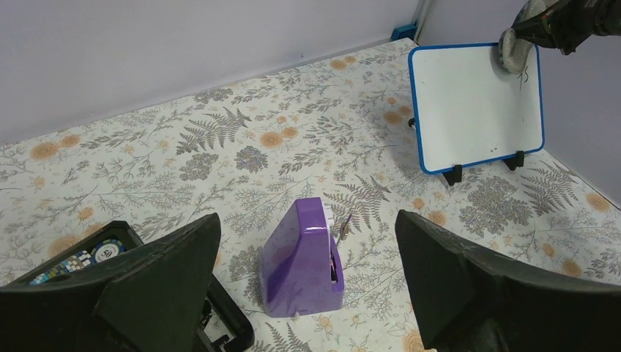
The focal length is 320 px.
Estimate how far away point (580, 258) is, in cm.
50.7
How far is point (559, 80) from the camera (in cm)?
63.1
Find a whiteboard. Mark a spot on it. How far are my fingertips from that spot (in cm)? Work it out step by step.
Where the fingertips would meet: at (307, 219), depth ~ 14.9 cm
Whiteboard: at (477, 103), depth ~ 55.8 cm
Forward = object depth - fingertip depth = 55.8 - 14.9 = 40.9 cm
Right of the fingertips ~ 29.8 cm
Down from the fingertips ~ -15.5 cm
Straight-line distance = sqrt(forward**2 + right**2 + down**2) = sqrt(40.9**2 + 29.8**2 + (-15.5)**2) = 52.9 cm
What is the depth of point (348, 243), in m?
0.48
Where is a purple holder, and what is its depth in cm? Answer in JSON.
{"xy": [300, 290], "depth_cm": 35.4}
